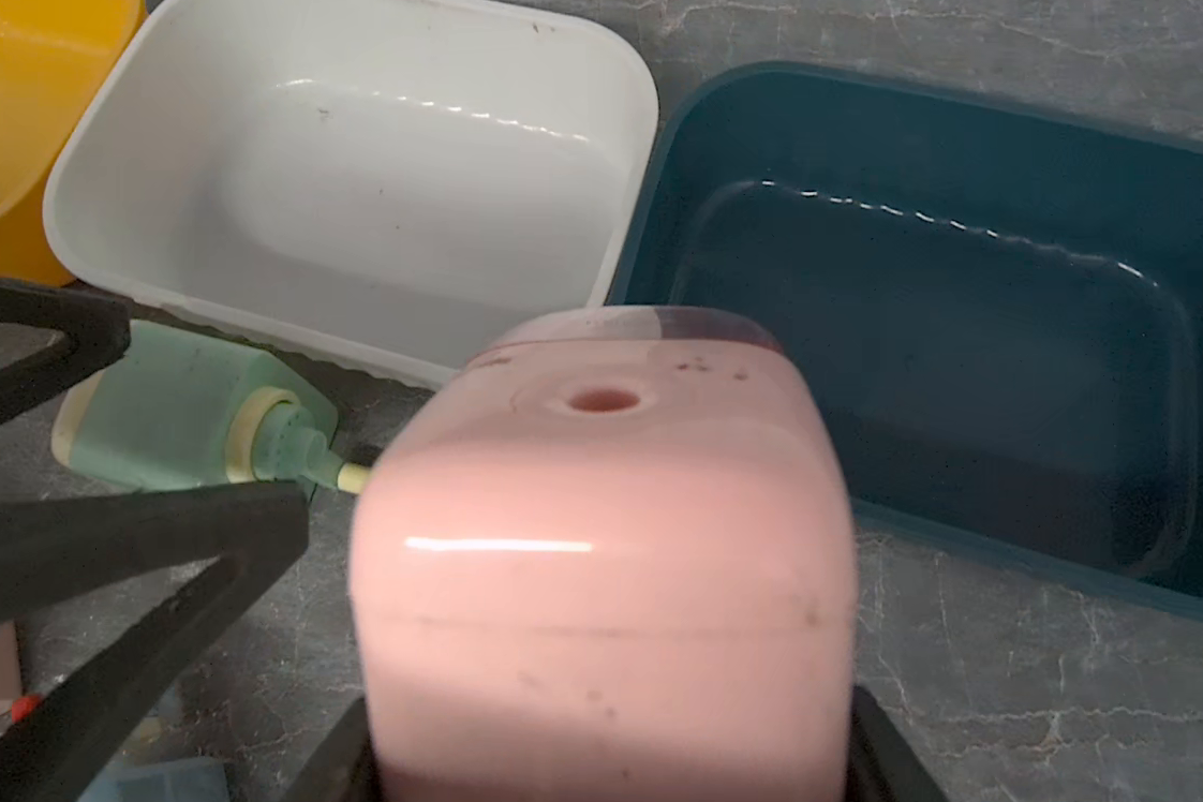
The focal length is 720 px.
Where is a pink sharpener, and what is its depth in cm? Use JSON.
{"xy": [603, 548], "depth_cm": 6.5}
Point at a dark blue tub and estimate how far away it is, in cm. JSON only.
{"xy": [1053, 302], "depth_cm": 32.1}
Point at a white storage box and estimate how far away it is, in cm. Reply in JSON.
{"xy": [353, 160], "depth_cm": 37.8}
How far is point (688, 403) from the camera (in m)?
0.078
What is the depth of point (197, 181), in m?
0.381
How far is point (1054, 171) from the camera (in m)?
0.296
